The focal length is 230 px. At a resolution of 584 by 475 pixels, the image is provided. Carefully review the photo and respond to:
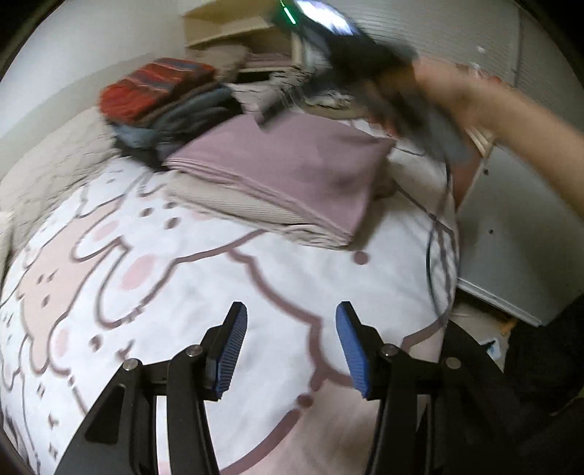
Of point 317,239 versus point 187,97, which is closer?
point 317,239

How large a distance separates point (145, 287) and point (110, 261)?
10.6 cm

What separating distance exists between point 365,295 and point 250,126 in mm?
354

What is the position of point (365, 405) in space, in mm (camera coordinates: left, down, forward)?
(-62, 126, 140)

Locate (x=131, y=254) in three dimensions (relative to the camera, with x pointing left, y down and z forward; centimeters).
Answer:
(23.1, 0.8, 26.7)

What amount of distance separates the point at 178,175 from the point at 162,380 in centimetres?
33.0

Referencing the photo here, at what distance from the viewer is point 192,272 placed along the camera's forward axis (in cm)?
24.2

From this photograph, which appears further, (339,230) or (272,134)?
(272,134)

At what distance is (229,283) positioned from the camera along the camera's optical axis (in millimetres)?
231

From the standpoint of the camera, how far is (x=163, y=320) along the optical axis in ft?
0.662

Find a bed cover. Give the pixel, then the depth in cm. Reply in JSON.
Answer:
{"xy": [190, 292], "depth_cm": 22.5}

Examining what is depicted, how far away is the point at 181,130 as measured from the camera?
1.263 feet

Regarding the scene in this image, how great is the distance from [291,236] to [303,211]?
0.036m

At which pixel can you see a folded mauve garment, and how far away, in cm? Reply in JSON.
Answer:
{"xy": [292, 164], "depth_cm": 29.5}

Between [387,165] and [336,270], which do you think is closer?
[336,270]

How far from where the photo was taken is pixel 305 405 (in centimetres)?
14.7

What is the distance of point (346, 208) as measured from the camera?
0.798 ft

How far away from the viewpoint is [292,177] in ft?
0.923

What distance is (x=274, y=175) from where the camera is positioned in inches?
11.38
